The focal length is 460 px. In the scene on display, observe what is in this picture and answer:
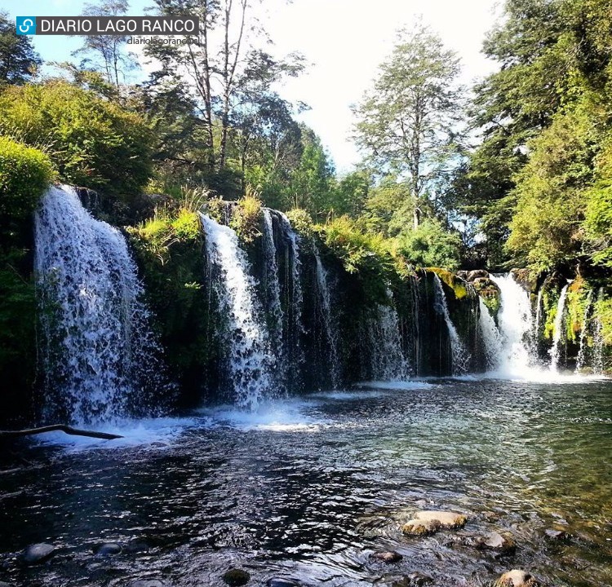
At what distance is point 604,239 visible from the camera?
16125mm

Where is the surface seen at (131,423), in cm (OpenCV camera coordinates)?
(-328, 245, 857)

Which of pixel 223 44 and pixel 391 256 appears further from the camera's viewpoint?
pixel 223 44

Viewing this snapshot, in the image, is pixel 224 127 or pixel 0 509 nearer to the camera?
pixel 0 509

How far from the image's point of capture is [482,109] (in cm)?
2705

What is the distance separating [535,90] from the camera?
68.1ft

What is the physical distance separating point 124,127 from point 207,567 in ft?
40.2

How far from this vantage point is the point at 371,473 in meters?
5.76

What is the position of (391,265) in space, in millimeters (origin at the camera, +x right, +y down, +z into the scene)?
(2833, -935, 15141)

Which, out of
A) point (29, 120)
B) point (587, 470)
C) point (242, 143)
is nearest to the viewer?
point (587, 470)

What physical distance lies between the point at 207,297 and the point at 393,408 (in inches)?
195

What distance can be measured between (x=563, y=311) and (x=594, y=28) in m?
9.95

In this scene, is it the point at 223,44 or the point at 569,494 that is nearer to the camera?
the point at 569,494

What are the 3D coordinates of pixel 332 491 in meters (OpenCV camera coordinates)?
(0.30, 2.24, 5.16)

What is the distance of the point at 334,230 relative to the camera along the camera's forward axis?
13727 mm

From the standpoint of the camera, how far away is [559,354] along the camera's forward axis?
18.1 m

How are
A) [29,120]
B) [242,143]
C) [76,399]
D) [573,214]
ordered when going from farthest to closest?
[242,143] > [573,214] > [29,120] > [76,399]

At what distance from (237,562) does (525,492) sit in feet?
11.0

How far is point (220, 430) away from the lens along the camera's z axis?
8.26 metres

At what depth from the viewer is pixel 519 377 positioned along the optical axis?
677 inches

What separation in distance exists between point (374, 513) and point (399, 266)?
1250 centimetres

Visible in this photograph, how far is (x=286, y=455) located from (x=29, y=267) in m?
5.82

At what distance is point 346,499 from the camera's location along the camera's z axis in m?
4.94
